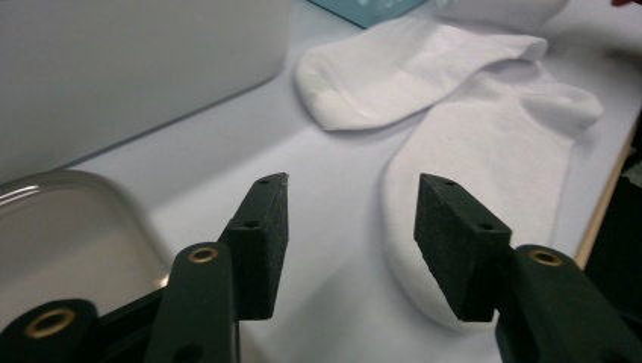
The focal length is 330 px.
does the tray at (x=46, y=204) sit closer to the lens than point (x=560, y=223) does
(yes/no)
yes
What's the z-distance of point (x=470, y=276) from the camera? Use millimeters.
72 millimeters
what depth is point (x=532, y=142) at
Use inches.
7.8 inches
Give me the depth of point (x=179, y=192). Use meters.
0.153 meters
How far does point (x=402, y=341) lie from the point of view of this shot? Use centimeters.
12.6 centimeters
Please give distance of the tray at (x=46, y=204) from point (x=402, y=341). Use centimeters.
15.6 centimeters
